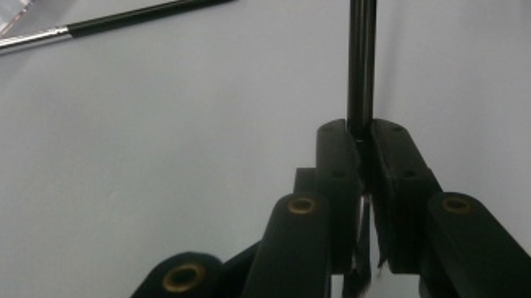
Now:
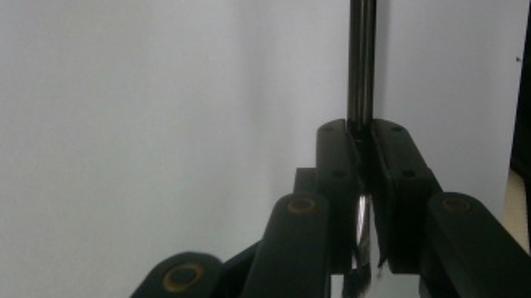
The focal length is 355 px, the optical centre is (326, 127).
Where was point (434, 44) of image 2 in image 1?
[473, 186]
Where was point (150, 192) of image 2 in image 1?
hidden
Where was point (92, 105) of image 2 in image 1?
[197, 186]
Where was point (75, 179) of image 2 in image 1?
[165, 247]
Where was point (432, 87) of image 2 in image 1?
hidden
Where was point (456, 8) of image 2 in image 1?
[491, 161]
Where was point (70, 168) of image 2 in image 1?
[164, 236]
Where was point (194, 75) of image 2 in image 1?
[283, 178]
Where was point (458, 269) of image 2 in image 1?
on the gripper
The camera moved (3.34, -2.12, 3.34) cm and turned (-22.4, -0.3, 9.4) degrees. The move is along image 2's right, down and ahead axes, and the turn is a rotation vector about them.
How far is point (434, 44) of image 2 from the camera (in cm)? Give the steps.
In image 1: (473, 186)
Lens distortion: small
Corrected for the turn = (473, 186) rotated by (22.4, 0.3, -9.4) degrees = (475, 20)
Shift in x = 475 − 434 = 41 px
Pixels from centre = 475 − 326 = 149 px
Depth = (focal length × move right − pixels from centre × move ahead) ÷ shift = (355 × 3.34 − 149 × 3.34) ÷ 41 = (1185.7 − 497.66) ÷ 41 = 688.04 ÷ 41 = 16.8 cm
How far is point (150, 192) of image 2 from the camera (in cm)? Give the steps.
In image 1: hidden, so can't triangulate
Depth by eye ≈ 14.7 cm
